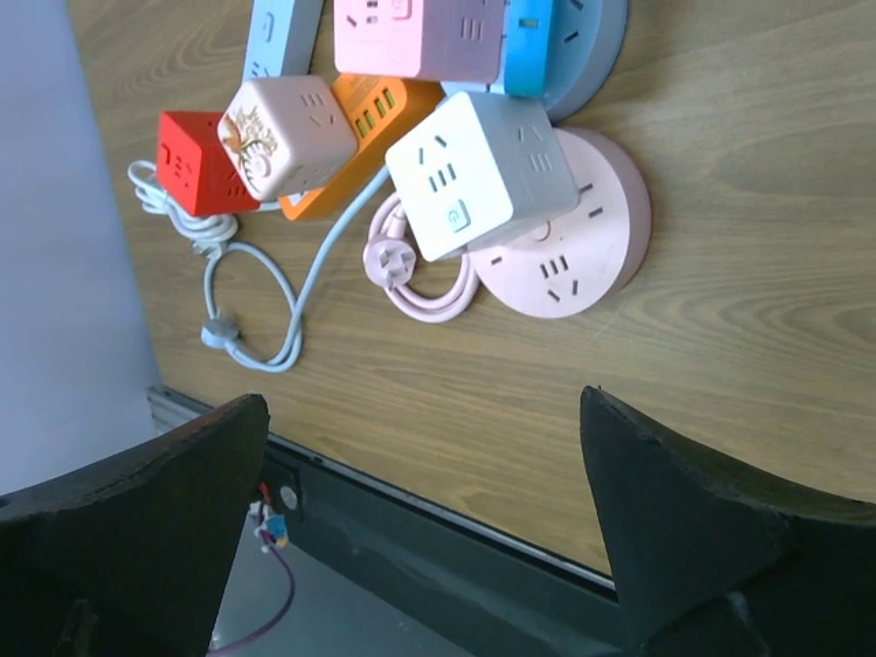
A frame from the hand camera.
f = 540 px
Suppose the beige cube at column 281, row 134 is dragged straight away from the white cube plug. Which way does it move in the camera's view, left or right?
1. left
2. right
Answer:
1
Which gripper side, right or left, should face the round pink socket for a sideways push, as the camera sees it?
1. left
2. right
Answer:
2
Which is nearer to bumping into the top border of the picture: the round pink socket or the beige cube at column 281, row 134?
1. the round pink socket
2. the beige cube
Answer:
2
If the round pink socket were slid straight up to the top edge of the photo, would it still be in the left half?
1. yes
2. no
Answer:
2
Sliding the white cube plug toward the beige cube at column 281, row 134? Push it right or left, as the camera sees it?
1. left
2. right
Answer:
1
